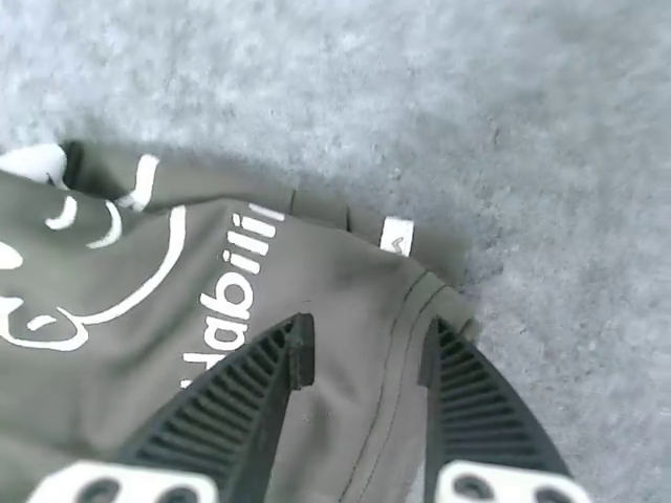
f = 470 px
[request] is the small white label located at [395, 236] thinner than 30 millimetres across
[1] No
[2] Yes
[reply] [2] Yes
